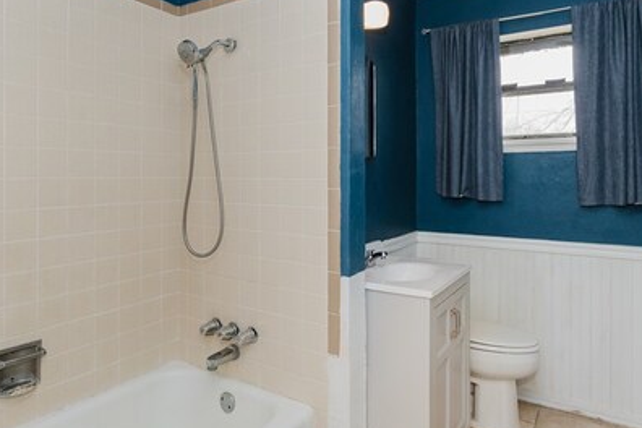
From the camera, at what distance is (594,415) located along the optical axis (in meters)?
2.56

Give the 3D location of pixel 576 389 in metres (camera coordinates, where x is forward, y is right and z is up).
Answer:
(2.60, 1.37, -0.93)

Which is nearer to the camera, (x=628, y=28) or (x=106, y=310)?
(x=106, y=310)

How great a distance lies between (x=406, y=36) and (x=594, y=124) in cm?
115

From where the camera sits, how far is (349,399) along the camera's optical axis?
1695 millimetres

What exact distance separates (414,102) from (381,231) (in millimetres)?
912

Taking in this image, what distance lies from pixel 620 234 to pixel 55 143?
106 inches

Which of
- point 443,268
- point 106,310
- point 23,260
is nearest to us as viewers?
point 23,260

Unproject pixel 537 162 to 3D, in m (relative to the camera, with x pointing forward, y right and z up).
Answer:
(2.61, 1.23, 0.30)

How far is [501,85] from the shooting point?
2637 millimetres

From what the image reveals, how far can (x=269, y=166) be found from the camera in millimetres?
1784

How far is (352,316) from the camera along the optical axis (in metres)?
1.70

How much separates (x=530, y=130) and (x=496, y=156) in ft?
0.85

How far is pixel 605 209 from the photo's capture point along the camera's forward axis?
8.13 feet

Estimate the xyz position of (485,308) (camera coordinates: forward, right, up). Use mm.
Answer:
(2806, 976, -551)

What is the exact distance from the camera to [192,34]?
6.49 ft

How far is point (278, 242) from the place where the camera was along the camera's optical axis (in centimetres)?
179

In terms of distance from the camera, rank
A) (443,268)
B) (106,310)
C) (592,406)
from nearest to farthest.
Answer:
(106,310)
(443,268)
(592,406)

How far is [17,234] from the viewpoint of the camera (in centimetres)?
148

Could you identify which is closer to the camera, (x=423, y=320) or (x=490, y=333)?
(x=423, y=320)

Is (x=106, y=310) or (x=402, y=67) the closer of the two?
(x=106, y=310)

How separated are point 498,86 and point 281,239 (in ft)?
5.36

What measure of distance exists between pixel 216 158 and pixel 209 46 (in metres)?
0.48
